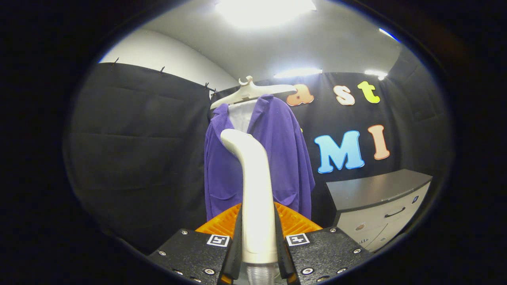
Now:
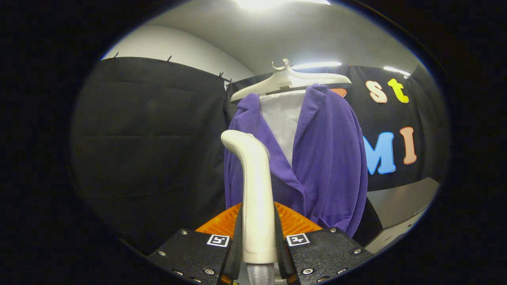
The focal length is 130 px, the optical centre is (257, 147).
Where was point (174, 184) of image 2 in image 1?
[164, 179]
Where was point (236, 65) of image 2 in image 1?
[222, 75]
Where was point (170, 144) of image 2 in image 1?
[163, 144]
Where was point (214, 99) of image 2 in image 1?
[200, 107]
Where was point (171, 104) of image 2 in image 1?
[163, 111]
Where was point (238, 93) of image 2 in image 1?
[216, 103]
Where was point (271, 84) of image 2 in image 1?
[237, 96]
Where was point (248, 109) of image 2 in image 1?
[219, 113]
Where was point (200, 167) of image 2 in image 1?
[187, 165]
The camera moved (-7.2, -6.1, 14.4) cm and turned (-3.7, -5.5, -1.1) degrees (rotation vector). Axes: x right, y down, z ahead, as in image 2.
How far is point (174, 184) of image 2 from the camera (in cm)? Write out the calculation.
In image 1: (164, 179)
Lens distortion: too large to triangulate
Depth by eye ≈ 63.3 cm
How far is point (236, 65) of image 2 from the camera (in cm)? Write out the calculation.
In image 1: (222, 75)
Lens distortion: too large to triangulate
Depth by eye ≈ 195.0 cm
